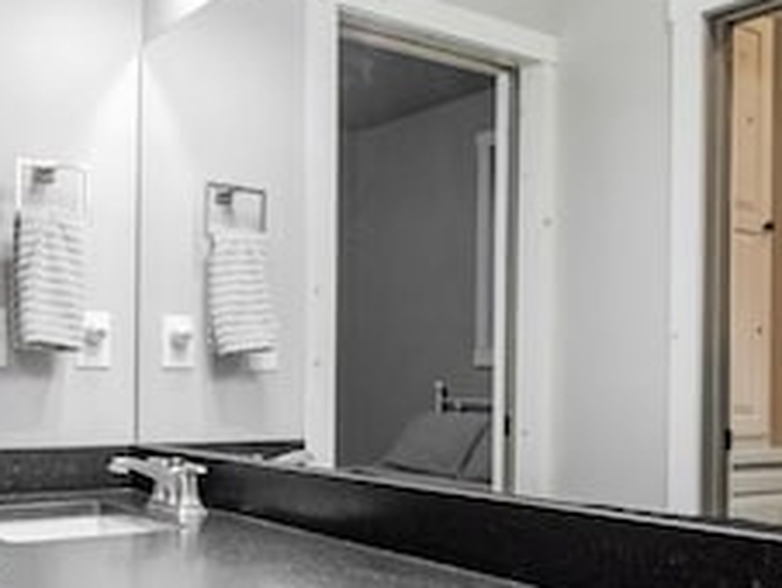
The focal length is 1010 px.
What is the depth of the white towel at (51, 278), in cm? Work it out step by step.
Opposite edges: (49, 204), (48, 351)
True size ≈ 30.5 cm
Size in pixels = √((49 - 48)² + (351 - 204)²) = 147 px
Distance from the camera = focal length × true size / size in pixels = 1010 × 30.5 / 147 = 209.6 cm
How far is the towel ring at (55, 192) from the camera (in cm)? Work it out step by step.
Opposite edges: (12, 190), (88, 190)
True size ≈ 16.1 cm
Size in pixels = 88 - 12 = 76 px
Distance from the camera = focal length × true size / size in pixels = 1010 × 16.1 / 76 = 214.0 cm
